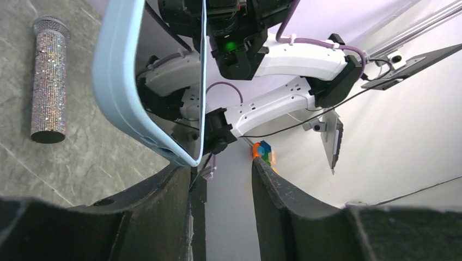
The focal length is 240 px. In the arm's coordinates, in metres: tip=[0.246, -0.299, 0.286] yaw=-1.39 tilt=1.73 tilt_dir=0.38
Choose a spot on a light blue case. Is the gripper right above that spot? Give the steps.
Light blue case: pixel (113, 70)
Where the gripper would land: below the picture
Error right in the picture ≈ -0.077 m
Error up in the picture ≈ -0.054 m (as if seen from straight overhead; perspective puts the point's pixel above the landing spot)
Picture right, in the arm's axes = (cos(yaw), sin(yaw)) = (cos(-1.39), sin(-1.39)) = (0.180, -0.984)
Picture up, in the arm's axes = (-sin(yaw), cos(yaw)) = (0.984, 0.180)
Move = error right × picture right + error up × picture up = -0.077 × (0.180, -0.984) + (-0.054) × (0.984, 0.180) = (-0.067, 0.066) m
New position = tip + move = (0.246, -0.299) + (-0.067, 0.066) = (0.179, -0.233) m
Length of the move = √((-0.067)² + 0.066²) = 0.094 m
Lined up (within 0.02 m)? 0.094 ≥ 0.02, so no
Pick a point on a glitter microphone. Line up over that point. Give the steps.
Glitter microphone: pixel (50, 29)
Where the gripper would land: below the picture
Error right in the picture ≈ -0.190 m
Error up in the picture ≈ 0.294 m
Picture right, in the arm's axes = (cos(yaw), sin(yaw)) = (cos(-1.39), sin(-1.39)) = (0.180, -0.984)
Picture up, in the arm's axes = (-sin(yaw), cos(yaw)) = (0.984, 0.180)
Move = error right × picture right + error up × picture up = -0.190 × (0.180, -0.984) + 0.294 × (0.984, 0.180) = (0.255, 0.240) m
New position = tip + move = (0.246, -0.299) + (0.255, 0.240) = (0.501, -0.059) m
Length of the move = √(0.255² + 0.240²) = 0.350 m
Lined up before the move (within 0.02 m)? 0.350 ≥ 0.02, so no
